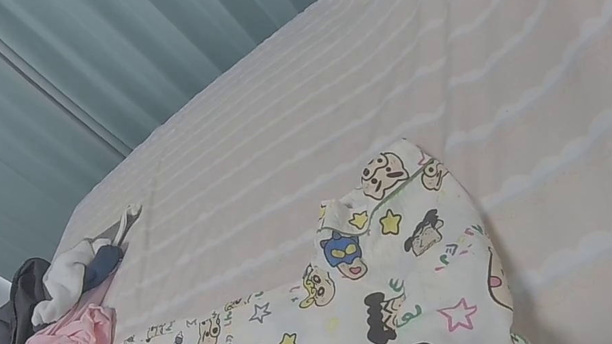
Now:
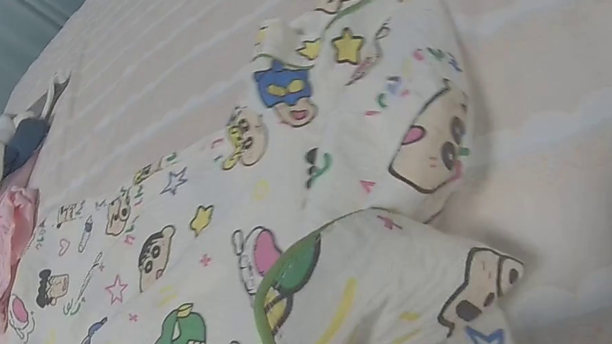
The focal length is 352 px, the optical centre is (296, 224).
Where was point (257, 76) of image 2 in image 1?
[323, 244]
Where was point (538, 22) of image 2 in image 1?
[518, 200]
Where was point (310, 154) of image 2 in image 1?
[367, 299]
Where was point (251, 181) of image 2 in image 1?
[325, 317]
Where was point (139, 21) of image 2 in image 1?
[208, 171]
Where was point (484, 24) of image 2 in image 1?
[482, 204]
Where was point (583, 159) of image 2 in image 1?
[548, 296]
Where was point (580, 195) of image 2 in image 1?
[547, 319]
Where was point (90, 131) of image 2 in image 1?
[170, 265]
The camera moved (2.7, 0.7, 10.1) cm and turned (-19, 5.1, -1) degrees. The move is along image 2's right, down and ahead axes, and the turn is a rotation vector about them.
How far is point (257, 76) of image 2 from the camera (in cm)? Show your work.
In image 1: (323, 244)
Lens distortion: too large to triangulate
Depth by eye ≈ 22.6 cm
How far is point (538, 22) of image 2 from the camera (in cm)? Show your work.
In image 1: (518, 200)
Lens distortion: too large to triangulate
Depth by eye ≈ 15.3 cm
